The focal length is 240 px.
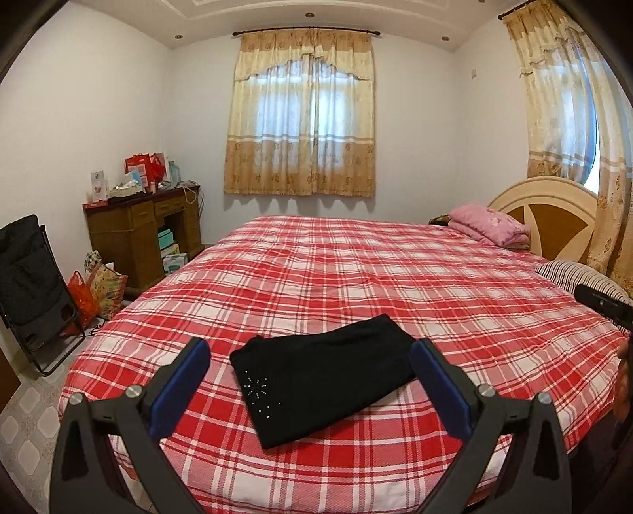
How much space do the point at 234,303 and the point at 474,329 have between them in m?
0.56

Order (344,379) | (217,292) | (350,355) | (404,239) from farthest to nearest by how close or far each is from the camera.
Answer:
(404,239), (217,292), (350,355), (344,379)

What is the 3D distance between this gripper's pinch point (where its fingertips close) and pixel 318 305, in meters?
0.43

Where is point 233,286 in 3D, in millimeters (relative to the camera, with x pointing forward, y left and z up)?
(595, 192, -41)

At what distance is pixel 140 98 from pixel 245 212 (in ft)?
5.99

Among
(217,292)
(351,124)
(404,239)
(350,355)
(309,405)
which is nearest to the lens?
(309,405)

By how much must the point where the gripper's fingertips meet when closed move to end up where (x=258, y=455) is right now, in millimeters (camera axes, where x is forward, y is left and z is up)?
(92, 60, -187)

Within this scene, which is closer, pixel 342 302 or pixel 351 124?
pixel 342 302

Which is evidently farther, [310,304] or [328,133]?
[328,133]

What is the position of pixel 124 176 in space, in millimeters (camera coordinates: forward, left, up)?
(1647, 1719, 872)

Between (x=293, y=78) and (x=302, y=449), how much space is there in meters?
2.70

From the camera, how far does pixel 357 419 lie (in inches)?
11.15

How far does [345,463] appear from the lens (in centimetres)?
22.1

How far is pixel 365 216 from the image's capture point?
7.953 ft

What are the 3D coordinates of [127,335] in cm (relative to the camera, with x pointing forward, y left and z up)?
(35.8, 35.1, -12.6)

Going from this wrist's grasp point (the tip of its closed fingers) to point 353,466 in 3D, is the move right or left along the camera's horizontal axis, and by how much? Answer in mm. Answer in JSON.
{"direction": "right", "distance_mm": 54}

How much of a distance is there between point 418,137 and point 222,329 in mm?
2571

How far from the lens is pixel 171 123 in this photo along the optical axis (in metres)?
2.07

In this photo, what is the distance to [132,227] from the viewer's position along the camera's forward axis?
1.38 meters

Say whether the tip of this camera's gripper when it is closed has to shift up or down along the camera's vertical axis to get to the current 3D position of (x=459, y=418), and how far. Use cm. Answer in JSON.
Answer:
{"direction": "down", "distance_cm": 1.8}

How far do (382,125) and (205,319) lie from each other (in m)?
2.44

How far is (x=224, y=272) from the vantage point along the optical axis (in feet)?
2.13

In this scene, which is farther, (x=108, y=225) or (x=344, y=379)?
(x=108, y=225)

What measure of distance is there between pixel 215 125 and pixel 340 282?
2380 mm

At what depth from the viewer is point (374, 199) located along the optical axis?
2.36 meters

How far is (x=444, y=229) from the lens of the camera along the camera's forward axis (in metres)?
1.44

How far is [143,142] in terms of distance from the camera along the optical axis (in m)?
1.84
